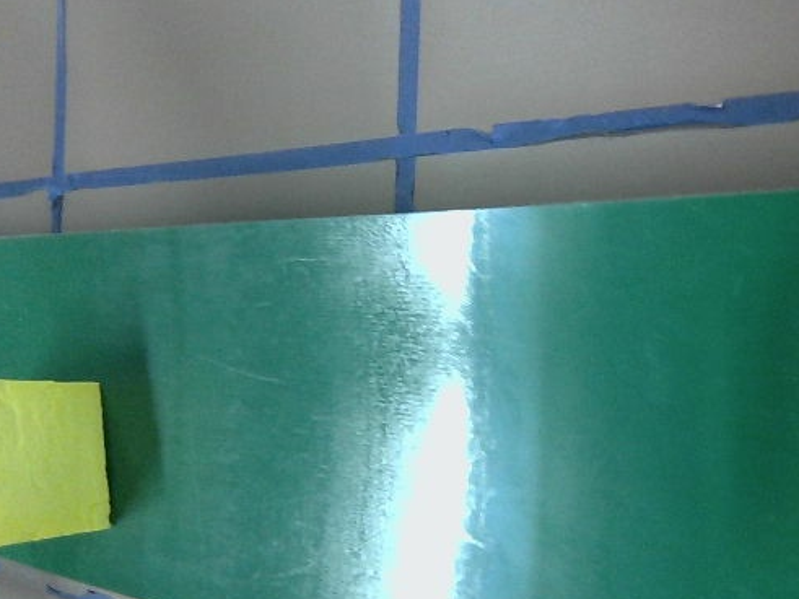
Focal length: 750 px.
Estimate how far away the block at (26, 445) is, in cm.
29.3
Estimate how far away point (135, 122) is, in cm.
40.9
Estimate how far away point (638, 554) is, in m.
0.214
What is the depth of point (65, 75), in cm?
43.8
